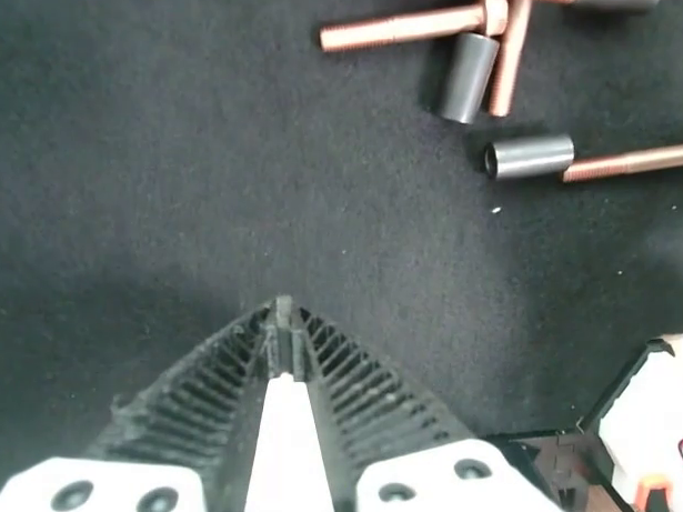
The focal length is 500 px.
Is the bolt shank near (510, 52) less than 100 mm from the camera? No.
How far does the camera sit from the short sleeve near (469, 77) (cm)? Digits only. 21.3
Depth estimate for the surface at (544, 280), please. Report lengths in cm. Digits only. 24.8
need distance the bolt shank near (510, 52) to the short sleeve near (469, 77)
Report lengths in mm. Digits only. 20
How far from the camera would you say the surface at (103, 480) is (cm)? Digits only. 7.2
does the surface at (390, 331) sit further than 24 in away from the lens No.
